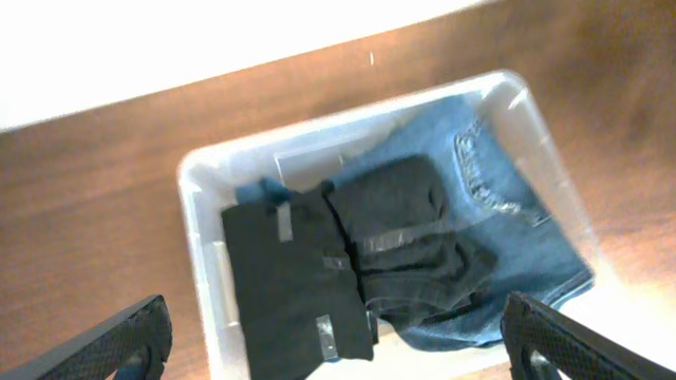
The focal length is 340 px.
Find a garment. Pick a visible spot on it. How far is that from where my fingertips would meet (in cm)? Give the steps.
Where the fingertips would meet: pixel (336, 312), depth ~ 9.5 cm
Garment: pixel (297, 291), depth ~ 32.6 cm
Forward = object depth - fingertip depth = 32.6 - 9.5 = 23.1 cm
Right of the fingertips ~ -4.0 cm
Down from the fingertips ~ 6.3 cm
Total distance = sqrt(forward**2 + right**2 + down**2) = sqrt(23.1**2 + (-4.0)**2 + 6.3**2) = 24.3 cm
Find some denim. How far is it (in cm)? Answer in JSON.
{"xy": [499, 215], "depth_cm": 34.8}
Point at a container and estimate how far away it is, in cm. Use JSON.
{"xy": [297, 153], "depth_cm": 41.0}
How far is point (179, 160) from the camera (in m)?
0.52
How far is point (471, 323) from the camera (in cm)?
31.9
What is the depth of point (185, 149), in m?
0.52
